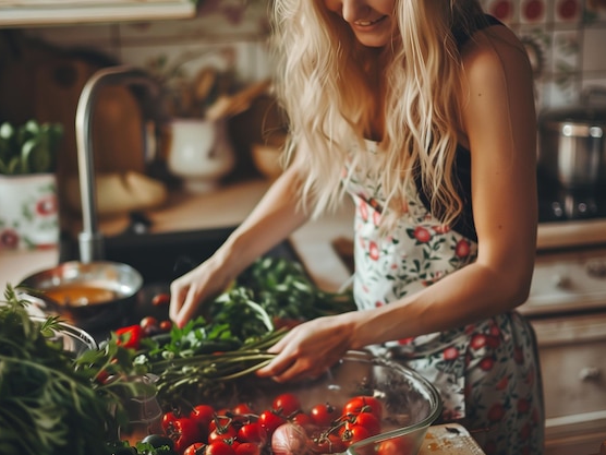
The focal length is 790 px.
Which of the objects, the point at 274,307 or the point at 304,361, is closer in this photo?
the point at 304,361

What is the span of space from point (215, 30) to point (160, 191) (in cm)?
51

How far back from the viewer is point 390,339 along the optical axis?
1059 mm

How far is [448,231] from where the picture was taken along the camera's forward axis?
117 cm

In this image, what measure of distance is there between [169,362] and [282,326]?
23cm

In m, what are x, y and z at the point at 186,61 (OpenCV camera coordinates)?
(-0.34, -0.48, 2.29)

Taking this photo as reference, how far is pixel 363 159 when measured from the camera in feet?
3.96

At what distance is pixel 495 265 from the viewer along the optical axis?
40.3 inches

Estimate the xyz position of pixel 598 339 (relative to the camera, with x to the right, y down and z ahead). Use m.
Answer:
(0.74, 0.28, 1.96)

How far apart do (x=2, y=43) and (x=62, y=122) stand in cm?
26

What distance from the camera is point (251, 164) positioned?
7.86ft

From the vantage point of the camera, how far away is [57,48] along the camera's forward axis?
2.20 metres

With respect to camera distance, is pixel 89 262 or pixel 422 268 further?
pixel 89 262

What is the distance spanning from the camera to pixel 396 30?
108 cm

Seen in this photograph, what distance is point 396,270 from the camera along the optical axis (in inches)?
47.8

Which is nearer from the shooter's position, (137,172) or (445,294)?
(445,294)

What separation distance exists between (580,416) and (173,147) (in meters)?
1.29

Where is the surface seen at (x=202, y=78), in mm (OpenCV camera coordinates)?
(-291, -431, 2280)

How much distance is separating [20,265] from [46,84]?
63 centimetres

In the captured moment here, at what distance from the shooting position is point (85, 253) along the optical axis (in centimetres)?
160

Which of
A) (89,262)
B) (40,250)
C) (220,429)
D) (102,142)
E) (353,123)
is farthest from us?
(102,142)

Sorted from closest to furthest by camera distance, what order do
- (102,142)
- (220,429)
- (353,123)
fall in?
1. (220,429)
2. (353,123)
3. (102,142)

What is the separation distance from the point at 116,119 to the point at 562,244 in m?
1.25
